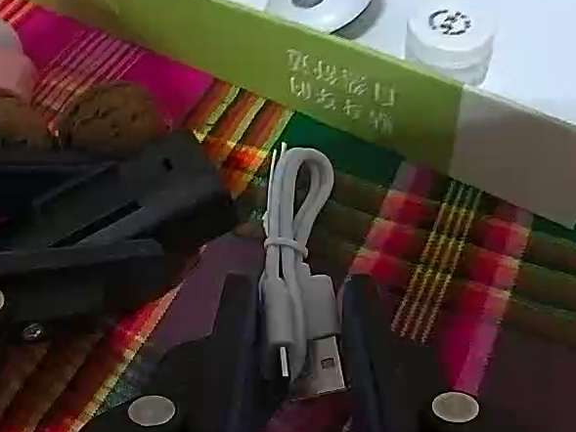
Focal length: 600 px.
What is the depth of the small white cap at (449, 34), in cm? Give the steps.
Actual span ≈ 2.6 cm
Edge pixels: (411, 18), (492, 52)
Apparent span = sqrt((492 - 411)^2 + (52 - 18)^2) = 88 px
Depth = focal length * actual span / apparent span = 600 * 2.6 / 88 = 17.7 cm
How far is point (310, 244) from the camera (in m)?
0.151
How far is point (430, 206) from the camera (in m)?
0.155
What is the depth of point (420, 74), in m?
0.139
